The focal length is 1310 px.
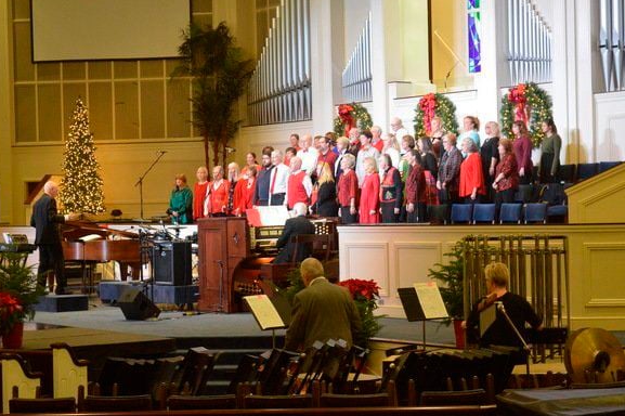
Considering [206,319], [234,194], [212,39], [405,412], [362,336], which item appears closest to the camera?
[405,412]

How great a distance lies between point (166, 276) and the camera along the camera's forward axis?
15569mm

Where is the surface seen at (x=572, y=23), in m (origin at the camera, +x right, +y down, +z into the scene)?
(3.58, -2.54, 18.00)

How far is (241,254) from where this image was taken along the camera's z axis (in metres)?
15.0

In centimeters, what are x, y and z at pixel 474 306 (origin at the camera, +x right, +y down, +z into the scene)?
(119, 72, 954)

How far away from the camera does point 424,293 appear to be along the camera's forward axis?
414 inches

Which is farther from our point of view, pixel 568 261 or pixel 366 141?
pixel 366 141

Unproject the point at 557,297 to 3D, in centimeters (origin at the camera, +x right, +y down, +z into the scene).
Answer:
(220, 80, 1173)

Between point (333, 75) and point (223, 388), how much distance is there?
1195 centimetres

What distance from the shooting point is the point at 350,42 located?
2293 cm

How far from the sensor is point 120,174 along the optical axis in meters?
25.9

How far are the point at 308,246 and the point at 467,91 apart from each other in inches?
222

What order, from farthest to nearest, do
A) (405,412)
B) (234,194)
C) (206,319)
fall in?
(234,194) > (206,319) > (405,412)

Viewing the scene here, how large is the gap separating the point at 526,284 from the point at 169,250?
4.87 m

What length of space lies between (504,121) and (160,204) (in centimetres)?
905

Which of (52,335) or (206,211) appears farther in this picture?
(206,211)

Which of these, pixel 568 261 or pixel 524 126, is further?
pixel 524 126

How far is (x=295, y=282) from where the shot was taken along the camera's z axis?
13.0 meters

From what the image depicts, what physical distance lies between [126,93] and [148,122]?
29.0 inches

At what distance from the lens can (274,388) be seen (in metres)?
7.43

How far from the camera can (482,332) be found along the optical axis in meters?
9.01

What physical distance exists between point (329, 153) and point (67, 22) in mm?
8531

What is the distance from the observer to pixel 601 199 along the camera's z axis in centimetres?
1279
